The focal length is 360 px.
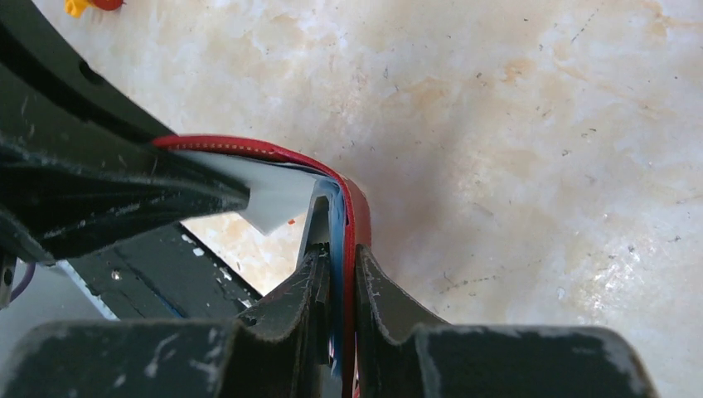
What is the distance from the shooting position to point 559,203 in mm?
181

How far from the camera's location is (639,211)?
0.167 m

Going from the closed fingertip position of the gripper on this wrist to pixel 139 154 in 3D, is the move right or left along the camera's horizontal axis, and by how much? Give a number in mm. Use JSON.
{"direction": "left", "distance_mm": 70}

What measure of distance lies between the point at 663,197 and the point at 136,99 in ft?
1.238

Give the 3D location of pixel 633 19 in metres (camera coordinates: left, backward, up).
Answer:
(-0.132, -0.165, 0.085)

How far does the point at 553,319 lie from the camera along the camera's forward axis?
0.606 feet

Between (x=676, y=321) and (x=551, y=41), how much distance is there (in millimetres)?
146

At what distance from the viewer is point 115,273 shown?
32.2cm

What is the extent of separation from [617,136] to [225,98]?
249 mm

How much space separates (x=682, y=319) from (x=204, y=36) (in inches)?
13.51

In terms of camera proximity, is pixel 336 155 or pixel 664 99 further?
pixel 336 155

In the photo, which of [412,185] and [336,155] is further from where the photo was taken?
[336,155]

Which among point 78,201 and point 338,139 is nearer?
point 78,201

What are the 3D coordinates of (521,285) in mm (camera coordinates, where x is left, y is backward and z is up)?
(-91, -191, -45)

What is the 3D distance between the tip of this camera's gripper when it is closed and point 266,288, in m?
0.135

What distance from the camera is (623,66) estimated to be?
16.8 centimetres

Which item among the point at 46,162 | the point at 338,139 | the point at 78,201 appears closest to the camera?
the point at 46,162

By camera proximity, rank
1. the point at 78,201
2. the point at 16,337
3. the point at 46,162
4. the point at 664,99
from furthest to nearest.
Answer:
the point at 16,337 → the point at 664,99 → the point at 78,201 → the point at 46,162

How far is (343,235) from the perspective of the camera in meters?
0.122

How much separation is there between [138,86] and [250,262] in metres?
0.190

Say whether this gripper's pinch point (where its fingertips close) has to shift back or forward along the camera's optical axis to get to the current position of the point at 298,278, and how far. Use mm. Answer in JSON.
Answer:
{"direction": "back", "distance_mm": 47}

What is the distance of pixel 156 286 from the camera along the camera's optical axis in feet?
1.003

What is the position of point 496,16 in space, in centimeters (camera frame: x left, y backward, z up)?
(-7.7, -19.0, 9.9)

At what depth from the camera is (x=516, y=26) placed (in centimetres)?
18.6

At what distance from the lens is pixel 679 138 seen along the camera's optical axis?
6.31 inches

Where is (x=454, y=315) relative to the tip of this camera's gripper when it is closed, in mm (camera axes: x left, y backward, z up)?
(-63, -57, -45)

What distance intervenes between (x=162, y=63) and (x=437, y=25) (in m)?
0.229
